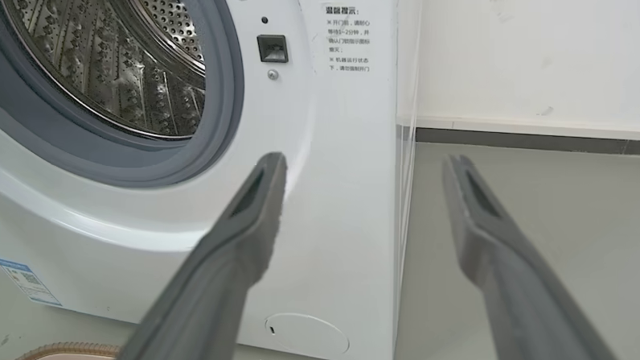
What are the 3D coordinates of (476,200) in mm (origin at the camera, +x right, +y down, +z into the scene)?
(36, 5, 90)

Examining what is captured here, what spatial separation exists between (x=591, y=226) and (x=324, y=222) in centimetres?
61.9

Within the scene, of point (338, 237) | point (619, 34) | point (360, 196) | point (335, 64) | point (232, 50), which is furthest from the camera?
point (619, 34)

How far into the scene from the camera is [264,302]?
1.713ft

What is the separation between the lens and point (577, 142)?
87.8 centimetres

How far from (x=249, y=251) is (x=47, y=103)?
53.6 cm

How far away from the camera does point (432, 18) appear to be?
2.629ft

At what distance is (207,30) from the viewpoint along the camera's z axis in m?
0.31

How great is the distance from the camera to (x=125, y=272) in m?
0.56

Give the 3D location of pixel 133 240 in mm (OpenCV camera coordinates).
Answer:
(-229, 73, 514)

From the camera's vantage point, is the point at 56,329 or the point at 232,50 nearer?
the point at 232,50

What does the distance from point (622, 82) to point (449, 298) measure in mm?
597

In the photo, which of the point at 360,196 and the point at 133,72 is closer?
the point at 360,196

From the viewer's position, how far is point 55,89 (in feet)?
1.71

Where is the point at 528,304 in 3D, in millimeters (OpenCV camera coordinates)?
(37, 22, 69)

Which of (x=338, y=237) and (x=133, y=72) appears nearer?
(x=338, y=237)

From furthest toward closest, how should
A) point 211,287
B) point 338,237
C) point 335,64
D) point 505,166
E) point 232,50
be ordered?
point 505,166, point 338,237, point 232,50, point 335,64, point 211,287

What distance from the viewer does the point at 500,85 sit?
85.2 cm

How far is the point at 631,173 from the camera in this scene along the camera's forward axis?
0.82m

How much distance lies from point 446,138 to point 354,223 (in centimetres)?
67.9

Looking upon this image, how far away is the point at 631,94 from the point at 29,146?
1.06 metres

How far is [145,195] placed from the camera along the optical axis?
1.559 feet

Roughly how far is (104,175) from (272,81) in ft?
0.84
